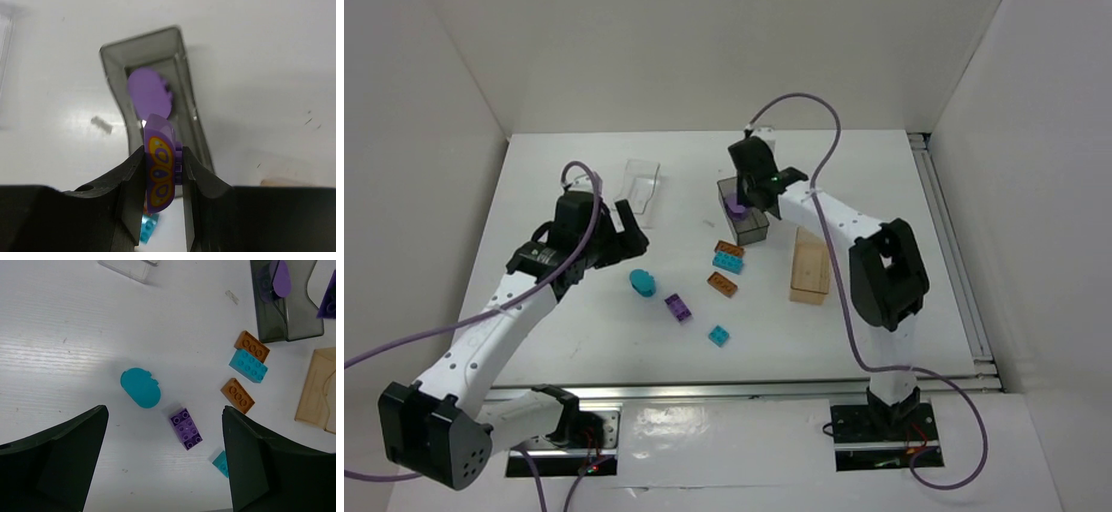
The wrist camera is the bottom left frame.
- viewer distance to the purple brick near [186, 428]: 326 millimetres.
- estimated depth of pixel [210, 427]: 360 millimetres.
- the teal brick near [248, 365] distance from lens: 347 millimetres.
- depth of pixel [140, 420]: 322 millimetres.
